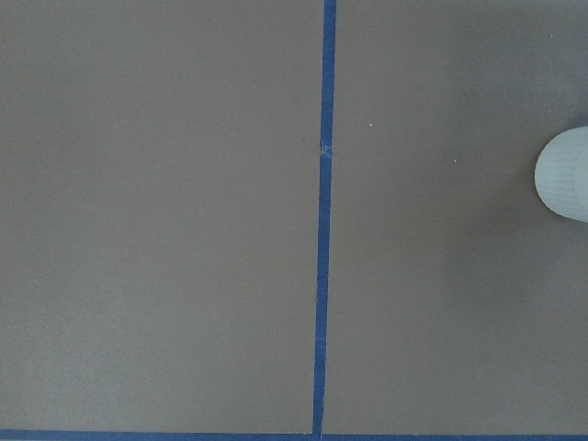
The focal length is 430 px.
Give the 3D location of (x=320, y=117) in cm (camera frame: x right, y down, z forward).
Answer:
(2.2, -8.9, 35.8)

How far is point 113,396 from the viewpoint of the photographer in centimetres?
38.6

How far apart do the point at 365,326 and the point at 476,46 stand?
0.256 meters

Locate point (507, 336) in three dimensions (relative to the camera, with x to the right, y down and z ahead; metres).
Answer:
(0.193, 0.103, 0.386)

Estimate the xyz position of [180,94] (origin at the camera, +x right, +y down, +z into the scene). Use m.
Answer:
(-0.094, -0.106, 0.353)

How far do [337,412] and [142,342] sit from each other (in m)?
0.188

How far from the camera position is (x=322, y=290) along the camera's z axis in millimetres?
377

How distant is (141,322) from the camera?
0.378 metres

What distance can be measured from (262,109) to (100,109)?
0.134 m

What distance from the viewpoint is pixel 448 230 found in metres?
0.372

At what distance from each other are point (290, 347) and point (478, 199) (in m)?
0.209

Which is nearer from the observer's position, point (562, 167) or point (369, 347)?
point (562, 167)

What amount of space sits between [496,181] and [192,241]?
0.875ft

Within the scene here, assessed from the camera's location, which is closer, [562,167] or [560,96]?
[562,167]

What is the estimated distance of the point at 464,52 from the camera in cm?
35.3

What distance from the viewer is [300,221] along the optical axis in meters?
0.369

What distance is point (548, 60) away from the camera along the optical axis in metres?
0.355

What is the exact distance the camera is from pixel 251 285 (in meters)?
0.375

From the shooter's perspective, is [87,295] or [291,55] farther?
[87,295]

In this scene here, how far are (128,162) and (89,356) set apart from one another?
17.7cm

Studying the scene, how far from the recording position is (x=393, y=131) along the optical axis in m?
0.360
